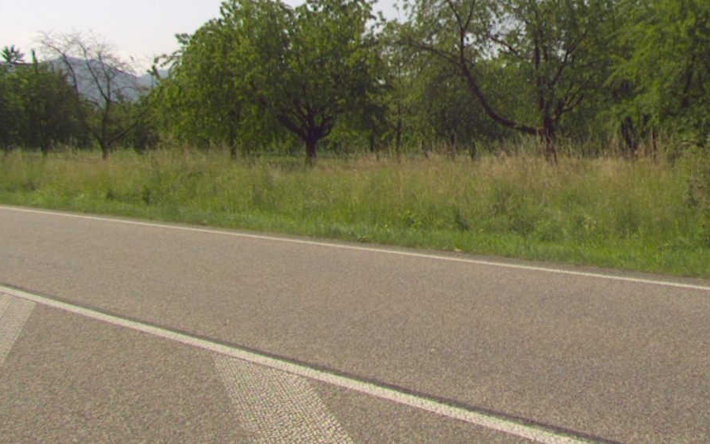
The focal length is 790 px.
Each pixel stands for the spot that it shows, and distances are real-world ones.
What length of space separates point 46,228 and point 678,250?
432 inches

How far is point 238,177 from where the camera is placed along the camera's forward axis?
64.1 ft

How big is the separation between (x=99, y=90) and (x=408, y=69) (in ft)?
132

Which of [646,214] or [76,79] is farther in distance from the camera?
[76,79]

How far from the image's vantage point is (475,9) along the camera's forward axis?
27.4 m

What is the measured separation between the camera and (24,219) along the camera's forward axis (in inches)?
680

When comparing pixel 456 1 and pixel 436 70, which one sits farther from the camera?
pixel 436 70

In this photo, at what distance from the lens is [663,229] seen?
1086 cm

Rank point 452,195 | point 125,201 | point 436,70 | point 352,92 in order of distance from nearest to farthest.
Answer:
point 452,195 → point 125,201 → point 352,92 → point 436,70

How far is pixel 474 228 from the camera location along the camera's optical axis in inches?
514

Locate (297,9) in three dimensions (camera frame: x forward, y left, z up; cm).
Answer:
(3012, 219, 794)

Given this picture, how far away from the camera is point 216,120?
3162 centimetres

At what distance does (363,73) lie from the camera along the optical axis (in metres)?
30.3

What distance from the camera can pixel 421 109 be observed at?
34.8m

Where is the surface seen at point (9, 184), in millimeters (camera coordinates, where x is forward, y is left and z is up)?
(26664, 10838, 1247)

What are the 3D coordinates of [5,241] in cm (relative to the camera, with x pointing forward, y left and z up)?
(1333, 542, -24)

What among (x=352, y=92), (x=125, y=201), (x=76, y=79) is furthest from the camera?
(x=76, y=79)

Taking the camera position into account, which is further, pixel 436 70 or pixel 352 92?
pixel 436 70

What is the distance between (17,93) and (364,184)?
57080 millimetres

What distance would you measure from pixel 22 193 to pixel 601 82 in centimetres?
1845

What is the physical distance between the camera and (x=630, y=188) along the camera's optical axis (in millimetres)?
11600

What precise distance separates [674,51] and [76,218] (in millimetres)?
13958

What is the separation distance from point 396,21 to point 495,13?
3.97 metres
